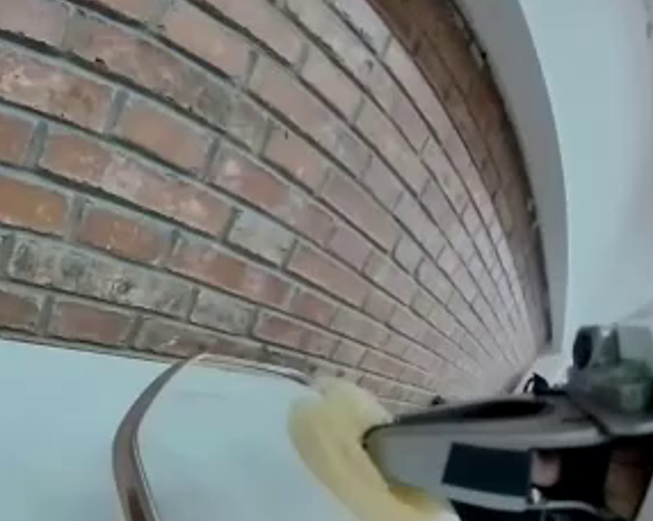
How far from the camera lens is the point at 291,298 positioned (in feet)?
1.941

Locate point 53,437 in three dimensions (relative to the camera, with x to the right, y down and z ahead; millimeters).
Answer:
(-162, 103, 145)

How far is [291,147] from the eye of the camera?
0.496 m

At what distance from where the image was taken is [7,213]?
0.258m

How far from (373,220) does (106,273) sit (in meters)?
0.466

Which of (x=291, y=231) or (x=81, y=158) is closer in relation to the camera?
(x=81, y=158)

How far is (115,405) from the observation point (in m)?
0.213

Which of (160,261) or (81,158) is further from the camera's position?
(160,261)

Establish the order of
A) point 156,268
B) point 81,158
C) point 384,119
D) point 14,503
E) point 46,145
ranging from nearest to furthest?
point 14,503 < point 46,145 < point 81,158 < point 156,268 < point 384,119

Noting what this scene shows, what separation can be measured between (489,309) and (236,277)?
1.138 metres

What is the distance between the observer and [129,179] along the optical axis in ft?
1.142

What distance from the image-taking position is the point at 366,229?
26.29 inches

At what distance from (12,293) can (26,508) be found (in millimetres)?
282

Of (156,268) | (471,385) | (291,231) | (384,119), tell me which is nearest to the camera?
(156,268)

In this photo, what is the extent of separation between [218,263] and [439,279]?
651 mm

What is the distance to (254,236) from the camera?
0.497 m

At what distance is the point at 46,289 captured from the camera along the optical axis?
302 mm

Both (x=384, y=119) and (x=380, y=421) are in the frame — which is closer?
(x=380, y=421)

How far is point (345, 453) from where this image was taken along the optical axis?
0.527 ft

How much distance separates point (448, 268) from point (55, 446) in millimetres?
952

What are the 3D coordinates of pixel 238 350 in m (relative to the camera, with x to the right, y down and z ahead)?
(-0.139, 0.145, 0.551)

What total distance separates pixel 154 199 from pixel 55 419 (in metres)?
0.280

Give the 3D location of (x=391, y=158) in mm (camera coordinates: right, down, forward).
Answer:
(114, -173, 654)
